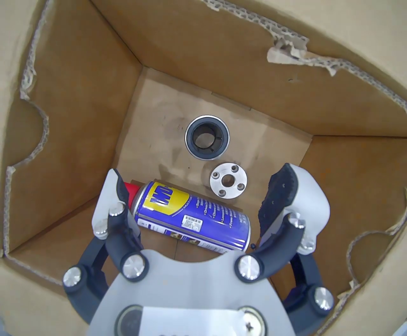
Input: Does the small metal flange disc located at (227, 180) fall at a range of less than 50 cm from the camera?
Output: yes
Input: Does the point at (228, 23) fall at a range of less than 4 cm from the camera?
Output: no
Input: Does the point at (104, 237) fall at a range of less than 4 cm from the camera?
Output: no
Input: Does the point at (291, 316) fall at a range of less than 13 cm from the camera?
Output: yes
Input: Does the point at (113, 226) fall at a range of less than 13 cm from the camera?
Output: yes
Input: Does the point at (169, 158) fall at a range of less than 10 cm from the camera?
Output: no
